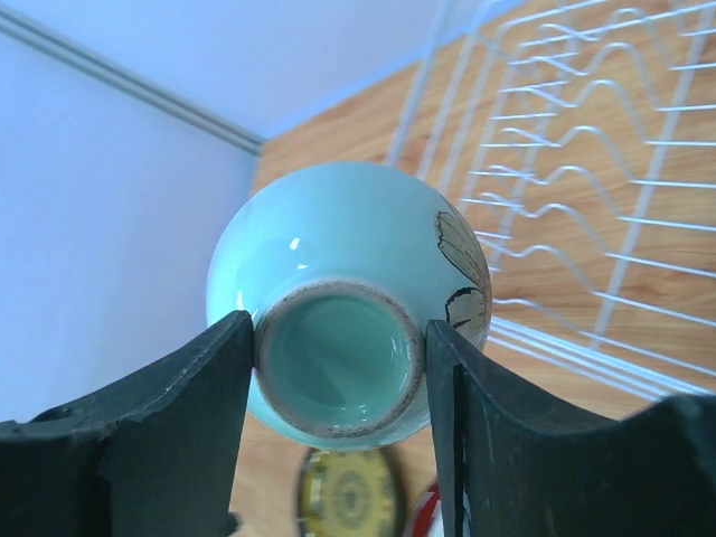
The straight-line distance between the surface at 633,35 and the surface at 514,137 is 5.1 inches.
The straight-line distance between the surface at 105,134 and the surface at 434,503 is 29.9 inches.
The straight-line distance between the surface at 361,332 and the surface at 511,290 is 12.9 inches.
